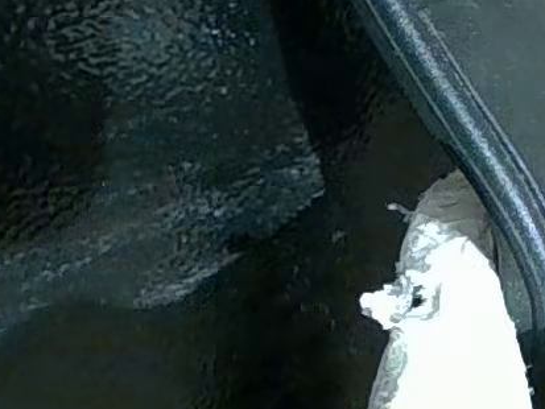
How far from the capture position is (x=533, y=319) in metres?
0.091

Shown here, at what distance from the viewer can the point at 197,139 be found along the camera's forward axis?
0.111 m

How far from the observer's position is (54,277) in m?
0.108

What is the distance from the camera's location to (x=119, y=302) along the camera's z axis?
4.41 inches

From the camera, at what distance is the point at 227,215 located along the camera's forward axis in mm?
115

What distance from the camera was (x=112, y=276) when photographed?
0.110 meters

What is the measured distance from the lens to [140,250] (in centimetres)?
11.1

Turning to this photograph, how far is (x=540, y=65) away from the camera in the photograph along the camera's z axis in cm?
8.7

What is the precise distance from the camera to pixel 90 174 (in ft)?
0.366
